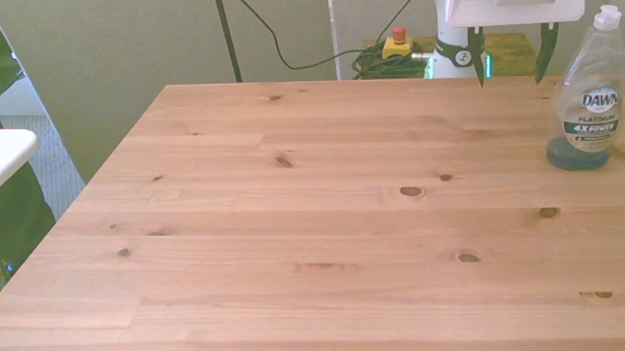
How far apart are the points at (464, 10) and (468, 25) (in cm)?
2.4
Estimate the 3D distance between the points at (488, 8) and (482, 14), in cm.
1.2
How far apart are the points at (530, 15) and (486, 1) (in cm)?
6.8
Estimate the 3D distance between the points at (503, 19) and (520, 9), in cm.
2.6
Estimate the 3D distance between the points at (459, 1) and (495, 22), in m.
0.060
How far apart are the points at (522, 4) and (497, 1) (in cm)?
3.6
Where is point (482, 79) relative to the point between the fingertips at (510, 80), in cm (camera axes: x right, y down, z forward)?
-4.6, -0.1, -1.1
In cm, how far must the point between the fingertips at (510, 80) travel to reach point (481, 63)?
6.0
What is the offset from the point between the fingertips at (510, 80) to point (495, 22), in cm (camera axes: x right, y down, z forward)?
-3.7, -8.0, -6.0
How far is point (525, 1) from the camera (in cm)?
70.5
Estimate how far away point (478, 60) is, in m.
0.754
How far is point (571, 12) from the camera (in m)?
0.709
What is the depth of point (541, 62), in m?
0.753
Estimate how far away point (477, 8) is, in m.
0.711
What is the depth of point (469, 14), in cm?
71.6
